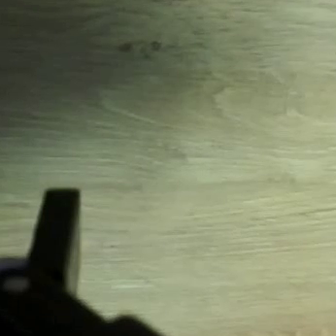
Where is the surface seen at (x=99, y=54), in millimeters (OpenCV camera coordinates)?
(-22, -35, 221)

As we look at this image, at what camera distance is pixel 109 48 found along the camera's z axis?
0.725 ft

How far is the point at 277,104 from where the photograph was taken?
24.8 centimetres

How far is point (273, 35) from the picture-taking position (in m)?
0.23

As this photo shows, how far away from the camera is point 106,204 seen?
0.845 feet

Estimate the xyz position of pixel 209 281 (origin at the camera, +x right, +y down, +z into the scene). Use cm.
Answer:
(1.7, 4.7, 29.5)

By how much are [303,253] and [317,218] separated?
0.02m

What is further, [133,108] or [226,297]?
[226,297]

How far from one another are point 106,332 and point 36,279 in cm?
2.5

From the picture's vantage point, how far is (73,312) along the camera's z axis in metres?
0.11

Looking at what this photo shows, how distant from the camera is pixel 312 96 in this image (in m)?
0.25

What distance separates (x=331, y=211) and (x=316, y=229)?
0.034 feet

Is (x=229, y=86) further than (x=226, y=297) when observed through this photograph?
No

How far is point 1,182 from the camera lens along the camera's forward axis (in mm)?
241

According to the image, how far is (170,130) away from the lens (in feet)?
0.80

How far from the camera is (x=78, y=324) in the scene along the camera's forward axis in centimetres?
10.1

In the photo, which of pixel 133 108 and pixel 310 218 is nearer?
pixel 133 108

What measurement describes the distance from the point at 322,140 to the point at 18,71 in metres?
0.11

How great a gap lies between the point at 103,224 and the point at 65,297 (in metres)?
0.15

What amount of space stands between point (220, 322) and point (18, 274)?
20.9 centimetres

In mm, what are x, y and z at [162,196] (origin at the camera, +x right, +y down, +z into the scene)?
(-2, 10, 262)
